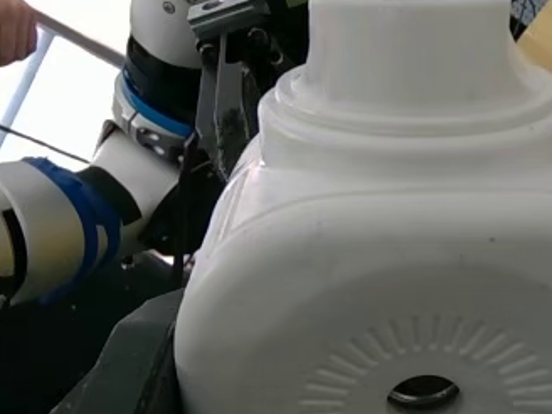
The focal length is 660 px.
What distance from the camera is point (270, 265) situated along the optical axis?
65 millimetres

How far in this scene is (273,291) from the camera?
0.216 feet

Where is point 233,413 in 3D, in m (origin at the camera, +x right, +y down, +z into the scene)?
(-0.005, 0.023, 0.073)

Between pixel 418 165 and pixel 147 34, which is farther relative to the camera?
pixel 147 34

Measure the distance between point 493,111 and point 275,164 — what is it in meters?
0.03

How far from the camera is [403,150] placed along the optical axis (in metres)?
0.07

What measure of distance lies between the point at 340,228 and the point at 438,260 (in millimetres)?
10

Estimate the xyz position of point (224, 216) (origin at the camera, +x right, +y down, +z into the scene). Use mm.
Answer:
(-6, 1, 76)

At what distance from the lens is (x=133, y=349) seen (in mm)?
80

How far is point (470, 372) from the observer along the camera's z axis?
2.77 inches

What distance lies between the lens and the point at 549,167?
0.07 m

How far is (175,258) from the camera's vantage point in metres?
0.37

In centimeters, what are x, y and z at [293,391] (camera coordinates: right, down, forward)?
(0.2, 2.0, 7.2)

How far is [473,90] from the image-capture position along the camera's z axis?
0.219ft

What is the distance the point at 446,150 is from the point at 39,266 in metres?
0.27

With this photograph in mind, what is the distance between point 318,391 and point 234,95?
0.12 m

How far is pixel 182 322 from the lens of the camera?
73 millimetres

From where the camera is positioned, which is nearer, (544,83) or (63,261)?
(544,83)

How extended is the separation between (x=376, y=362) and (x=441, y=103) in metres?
0.03

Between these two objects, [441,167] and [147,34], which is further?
[147,34]
